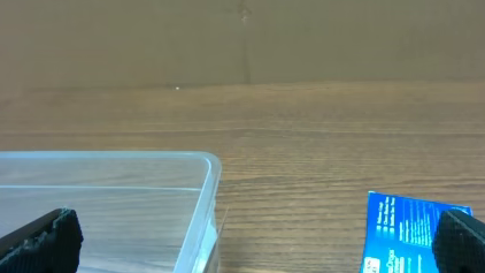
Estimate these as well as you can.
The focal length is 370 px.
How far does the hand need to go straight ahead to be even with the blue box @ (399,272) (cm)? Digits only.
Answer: 11.0
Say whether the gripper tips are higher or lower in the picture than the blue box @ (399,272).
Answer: higher
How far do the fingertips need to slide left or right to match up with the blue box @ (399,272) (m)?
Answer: right 0.101
